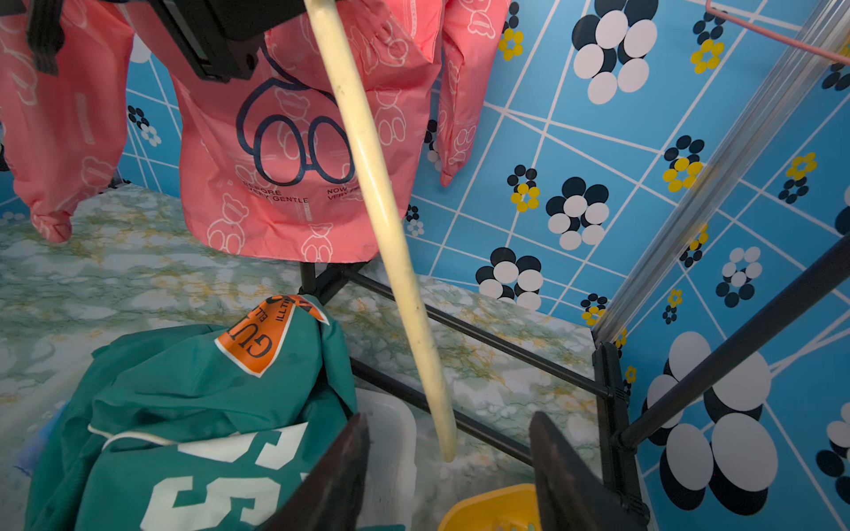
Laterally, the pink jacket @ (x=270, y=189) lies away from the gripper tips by 185 mm left.
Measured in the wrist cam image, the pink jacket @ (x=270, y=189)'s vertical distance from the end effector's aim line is 12 mm up.
